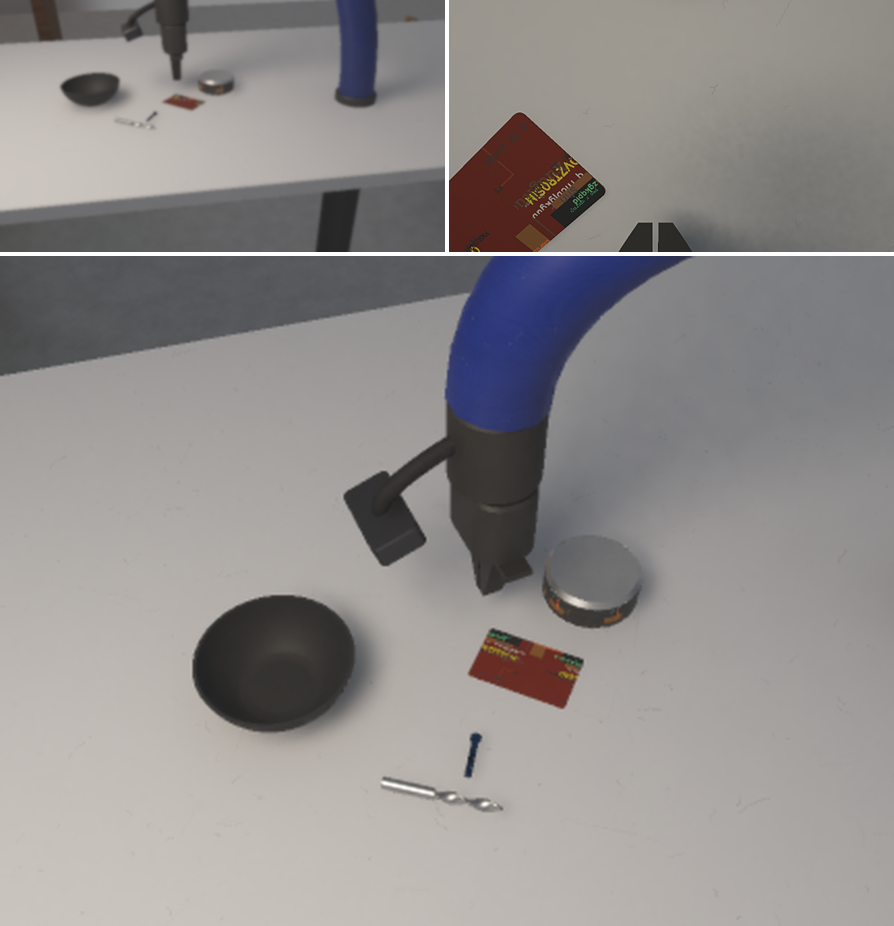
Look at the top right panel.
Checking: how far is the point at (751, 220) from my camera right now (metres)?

About 0.162 m

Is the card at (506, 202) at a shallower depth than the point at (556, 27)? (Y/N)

N

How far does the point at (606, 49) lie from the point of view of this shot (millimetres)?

About 134 mm

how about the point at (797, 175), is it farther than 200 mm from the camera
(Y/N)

N

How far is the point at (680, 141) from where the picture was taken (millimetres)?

About 147 mm

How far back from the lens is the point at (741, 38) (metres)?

About 0.134 m

